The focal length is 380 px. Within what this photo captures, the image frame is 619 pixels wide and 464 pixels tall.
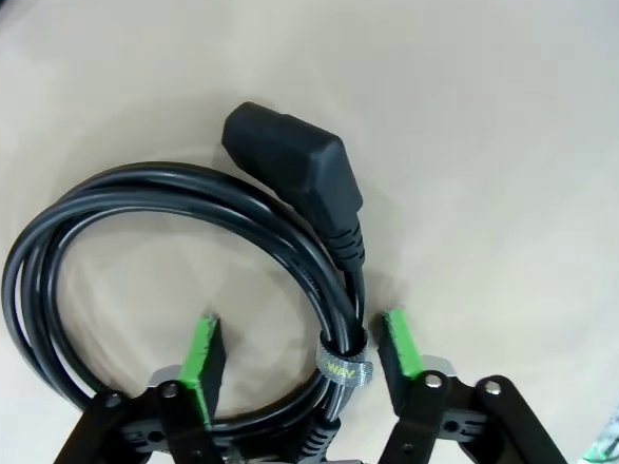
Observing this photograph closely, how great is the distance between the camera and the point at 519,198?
13.5cm

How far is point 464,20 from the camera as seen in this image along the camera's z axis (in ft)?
0.363

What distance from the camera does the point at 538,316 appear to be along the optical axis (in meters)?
0.156

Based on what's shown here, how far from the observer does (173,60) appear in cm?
11.1

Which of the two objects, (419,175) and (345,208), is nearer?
(345,208)

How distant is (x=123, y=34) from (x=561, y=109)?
16.4 centimetres

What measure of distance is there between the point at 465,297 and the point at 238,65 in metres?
0.124

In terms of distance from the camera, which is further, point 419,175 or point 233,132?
point 419,175

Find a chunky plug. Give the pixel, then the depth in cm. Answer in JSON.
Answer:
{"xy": [298, 172], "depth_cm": 9.1}

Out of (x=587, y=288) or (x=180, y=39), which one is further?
(x=587, y=288)

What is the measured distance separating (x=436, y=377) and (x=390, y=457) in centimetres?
3.7

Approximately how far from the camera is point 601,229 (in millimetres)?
142

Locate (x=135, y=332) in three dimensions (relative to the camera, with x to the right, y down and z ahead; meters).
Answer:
(-0.073, 0.042, 0.146)

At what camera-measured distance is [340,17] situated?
0.110 metres

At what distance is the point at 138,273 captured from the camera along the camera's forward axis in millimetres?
137

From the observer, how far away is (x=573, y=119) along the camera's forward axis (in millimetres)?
124

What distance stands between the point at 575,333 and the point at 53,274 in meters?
0.248

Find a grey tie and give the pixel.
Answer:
[345, 371]

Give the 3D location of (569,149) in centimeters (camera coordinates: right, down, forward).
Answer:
(10.7, -3.4, 12.9)
